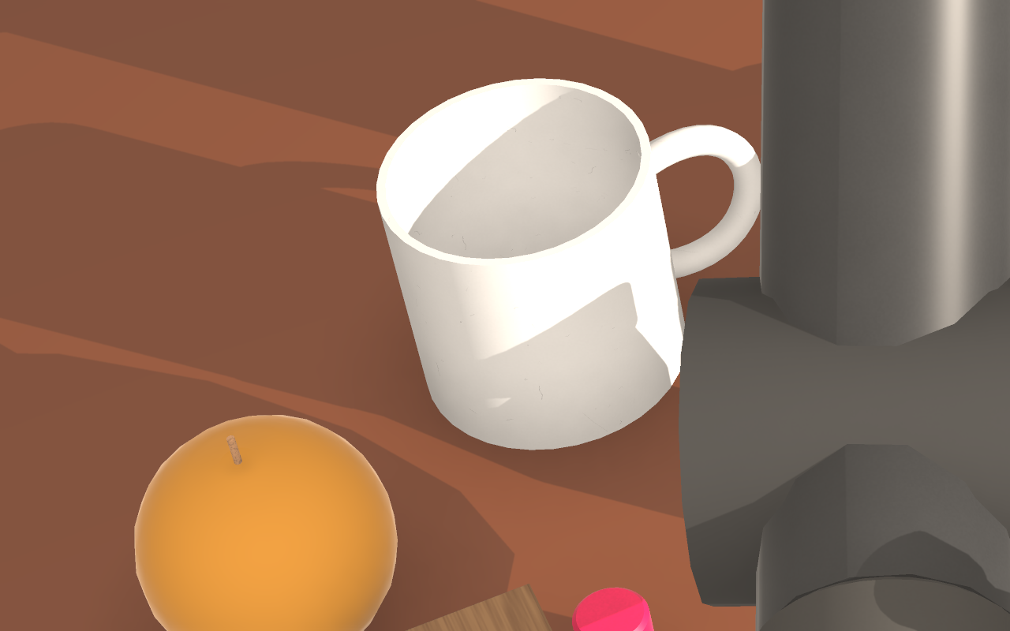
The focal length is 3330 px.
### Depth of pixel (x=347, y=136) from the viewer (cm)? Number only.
122.0

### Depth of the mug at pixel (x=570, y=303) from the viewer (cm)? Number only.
104.5

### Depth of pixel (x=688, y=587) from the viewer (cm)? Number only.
103.4

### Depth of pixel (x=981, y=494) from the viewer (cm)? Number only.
84.7

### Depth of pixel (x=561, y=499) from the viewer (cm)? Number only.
107.0

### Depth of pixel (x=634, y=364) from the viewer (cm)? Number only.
107.6

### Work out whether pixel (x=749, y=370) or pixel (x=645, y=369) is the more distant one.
pixel (x=645, y=369)

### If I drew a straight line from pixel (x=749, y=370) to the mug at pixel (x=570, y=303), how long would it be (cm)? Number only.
18.8

